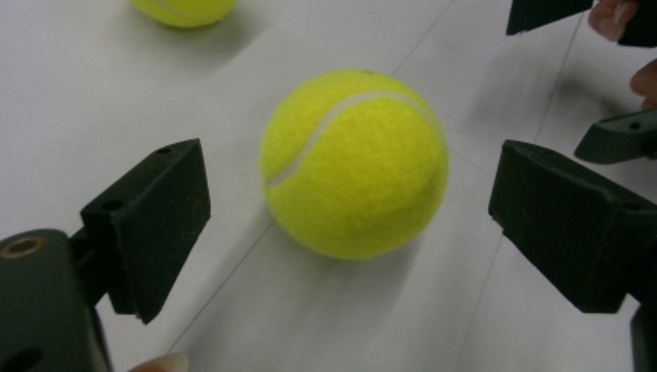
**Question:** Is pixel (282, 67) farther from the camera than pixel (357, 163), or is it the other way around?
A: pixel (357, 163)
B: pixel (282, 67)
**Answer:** B

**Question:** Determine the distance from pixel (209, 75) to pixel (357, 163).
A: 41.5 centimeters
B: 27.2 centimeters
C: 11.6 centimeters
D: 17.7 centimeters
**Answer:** C

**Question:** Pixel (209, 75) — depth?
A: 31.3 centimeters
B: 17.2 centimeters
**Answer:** B

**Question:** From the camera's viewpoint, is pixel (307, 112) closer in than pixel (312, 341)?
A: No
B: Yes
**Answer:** B

